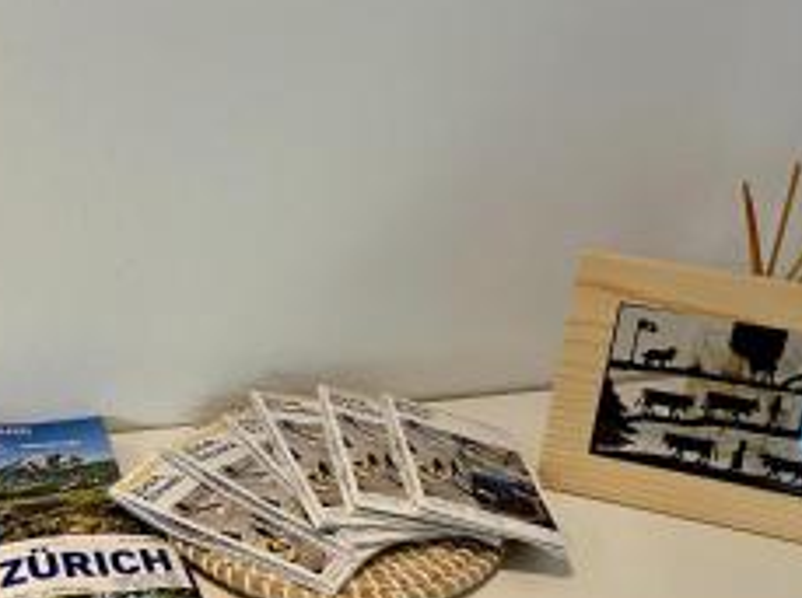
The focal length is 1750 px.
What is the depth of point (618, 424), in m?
0.93
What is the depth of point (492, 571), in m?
0.88
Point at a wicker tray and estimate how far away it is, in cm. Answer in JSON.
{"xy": [369, 585], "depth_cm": 85.6}
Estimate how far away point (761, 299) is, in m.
0.88
